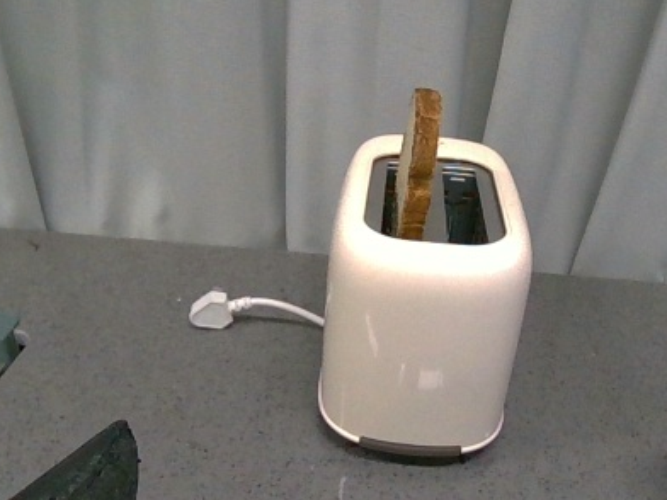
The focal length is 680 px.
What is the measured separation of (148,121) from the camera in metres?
0.71

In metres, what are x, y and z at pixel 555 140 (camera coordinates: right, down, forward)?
(0.210, -0.103, 0.648)

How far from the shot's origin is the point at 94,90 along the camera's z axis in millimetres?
705

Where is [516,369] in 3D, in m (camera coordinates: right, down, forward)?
(0.158, 0.103, 0.575)

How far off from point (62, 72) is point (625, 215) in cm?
57.5

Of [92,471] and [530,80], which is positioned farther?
[530,80]

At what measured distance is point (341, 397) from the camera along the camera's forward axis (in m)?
0.46

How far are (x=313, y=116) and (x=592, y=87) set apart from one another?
260 millimetres

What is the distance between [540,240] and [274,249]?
0.28 meters

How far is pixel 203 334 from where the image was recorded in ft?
1.98

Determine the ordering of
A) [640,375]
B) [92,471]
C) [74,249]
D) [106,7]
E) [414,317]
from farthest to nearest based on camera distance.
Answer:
[74,249]
[106,7]
[640,375]
[414,317]
[92,471]

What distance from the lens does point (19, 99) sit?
712 mm

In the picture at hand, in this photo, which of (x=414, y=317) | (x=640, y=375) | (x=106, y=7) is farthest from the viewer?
(x=106, y=7)

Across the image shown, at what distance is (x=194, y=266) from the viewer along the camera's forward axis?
70.8cm

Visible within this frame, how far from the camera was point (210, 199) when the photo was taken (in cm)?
73.5

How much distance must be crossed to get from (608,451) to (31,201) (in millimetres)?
629

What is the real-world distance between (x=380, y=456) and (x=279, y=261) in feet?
0.98

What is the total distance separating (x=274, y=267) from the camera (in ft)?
2.34

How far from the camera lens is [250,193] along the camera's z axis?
72.7 centimetres

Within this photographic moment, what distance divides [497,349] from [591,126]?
0.32 m

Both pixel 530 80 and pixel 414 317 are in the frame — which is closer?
pixel 414 317

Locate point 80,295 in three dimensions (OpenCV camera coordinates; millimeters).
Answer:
(-242, 44, 657)

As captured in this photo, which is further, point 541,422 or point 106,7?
point 106,7
